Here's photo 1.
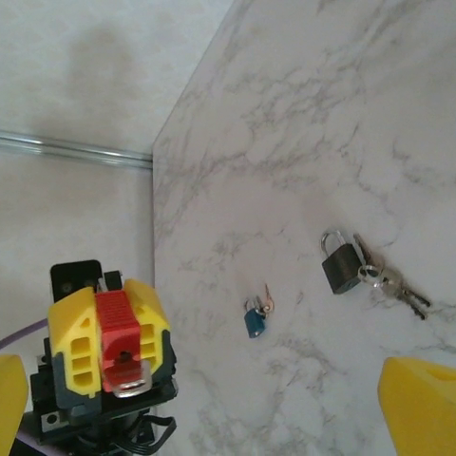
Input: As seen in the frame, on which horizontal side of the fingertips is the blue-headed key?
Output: Right.
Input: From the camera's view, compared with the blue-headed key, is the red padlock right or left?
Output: Left.
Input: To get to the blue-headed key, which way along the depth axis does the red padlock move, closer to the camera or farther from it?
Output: Farther.
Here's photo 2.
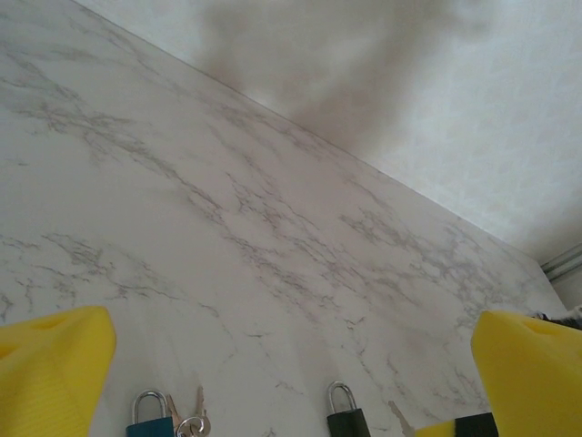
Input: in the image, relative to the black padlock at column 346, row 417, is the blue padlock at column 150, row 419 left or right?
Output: Left.
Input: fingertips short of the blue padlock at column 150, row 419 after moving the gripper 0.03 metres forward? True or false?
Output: True.
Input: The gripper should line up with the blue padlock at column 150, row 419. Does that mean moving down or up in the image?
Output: Down.
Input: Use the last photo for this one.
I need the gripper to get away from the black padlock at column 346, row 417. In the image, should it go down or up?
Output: Up.
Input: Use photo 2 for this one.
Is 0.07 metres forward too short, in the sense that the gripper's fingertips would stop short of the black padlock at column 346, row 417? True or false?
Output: True.
